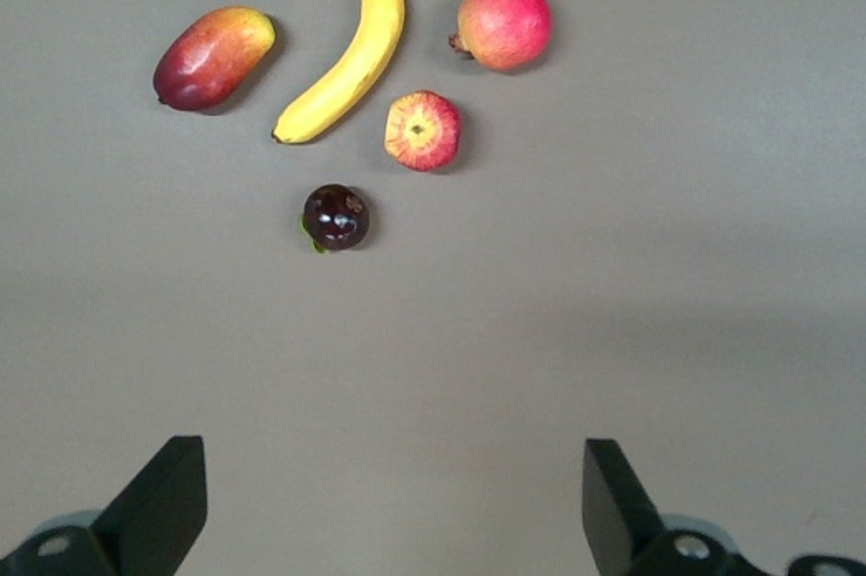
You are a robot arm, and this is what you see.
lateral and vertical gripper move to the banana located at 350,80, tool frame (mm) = 64 left and 157 up
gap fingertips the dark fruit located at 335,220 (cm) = 42
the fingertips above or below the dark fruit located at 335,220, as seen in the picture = below
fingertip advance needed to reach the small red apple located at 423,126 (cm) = 39
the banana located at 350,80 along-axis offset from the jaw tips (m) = 0.41
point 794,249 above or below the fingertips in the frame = above
